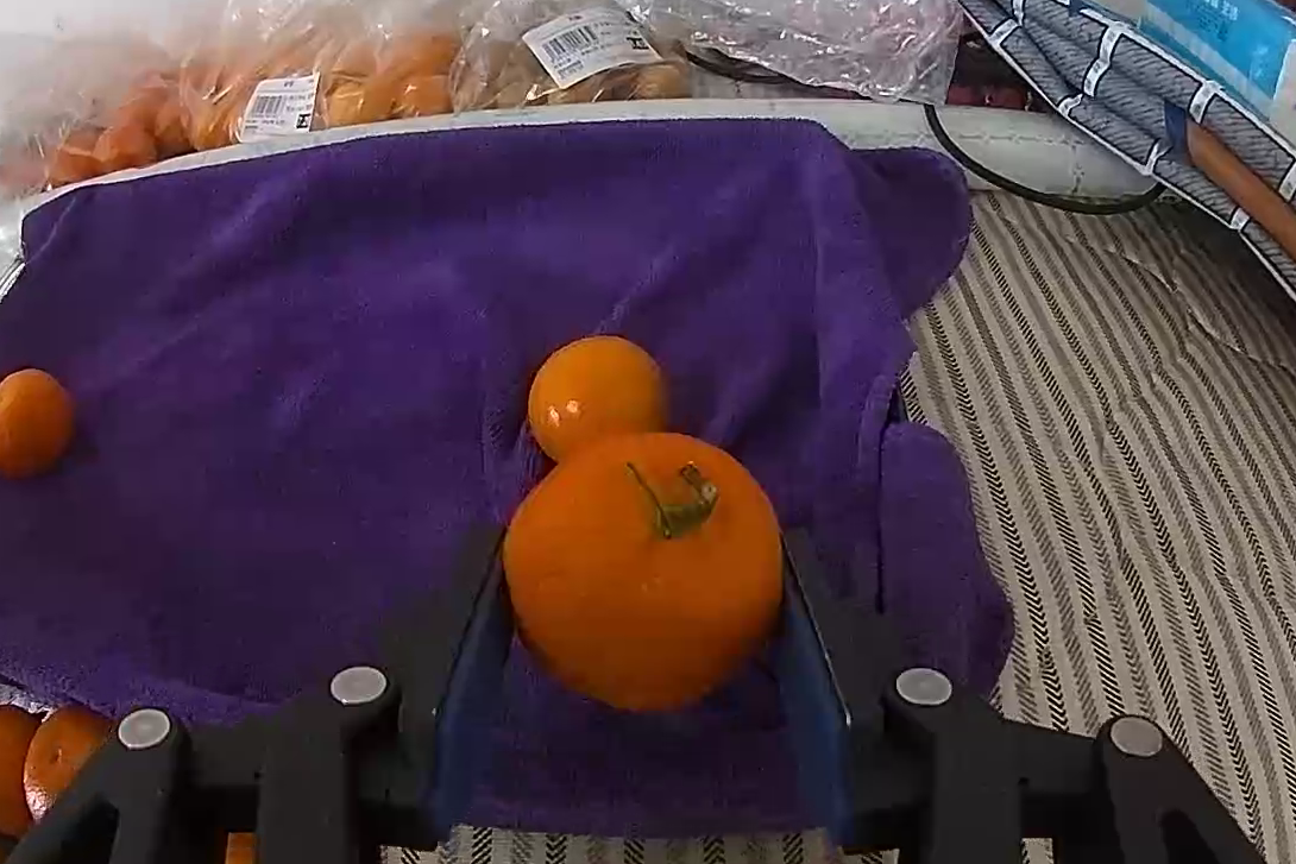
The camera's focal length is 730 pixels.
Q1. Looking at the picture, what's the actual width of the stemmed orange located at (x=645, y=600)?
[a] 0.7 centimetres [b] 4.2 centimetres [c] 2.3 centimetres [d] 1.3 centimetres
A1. b

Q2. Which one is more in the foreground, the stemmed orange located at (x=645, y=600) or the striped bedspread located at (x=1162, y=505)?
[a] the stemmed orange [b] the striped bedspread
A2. a

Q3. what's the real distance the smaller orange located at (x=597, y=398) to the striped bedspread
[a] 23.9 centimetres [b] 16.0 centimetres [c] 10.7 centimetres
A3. b

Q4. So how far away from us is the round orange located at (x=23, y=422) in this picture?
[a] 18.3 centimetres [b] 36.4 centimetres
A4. a

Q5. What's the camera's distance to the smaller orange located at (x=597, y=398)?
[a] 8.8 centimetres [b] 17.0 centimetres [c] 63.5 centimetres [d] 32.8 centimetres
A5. b

